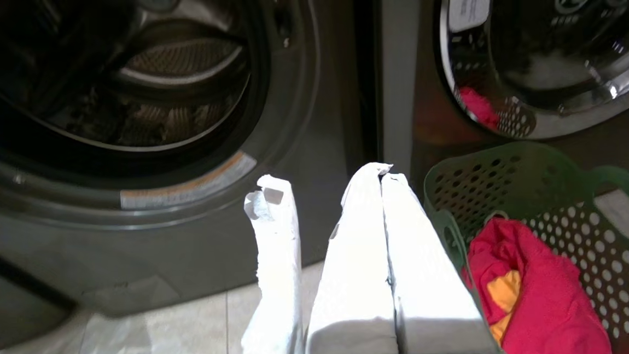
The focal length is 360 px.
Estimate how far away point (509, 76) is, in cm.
55.6
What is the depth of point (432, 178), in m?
0.64
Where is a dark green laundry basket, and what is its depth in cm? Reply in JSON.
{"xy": [518, 178], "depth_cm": 71.1}
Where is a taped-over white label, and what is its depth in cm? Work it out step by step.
Position in the image: (187, 192)
Edge pixels: (122, 207), (256, 163)
Span in the image = √((256 − 122)² + (207 − 163)²) = 141 px
Physical span ≈ 24.3 cm
Depth = focal length × physical span / span in the image = 360 × 24.3 / 141 = 62.0 cm
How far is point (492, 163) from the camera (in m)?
0.68
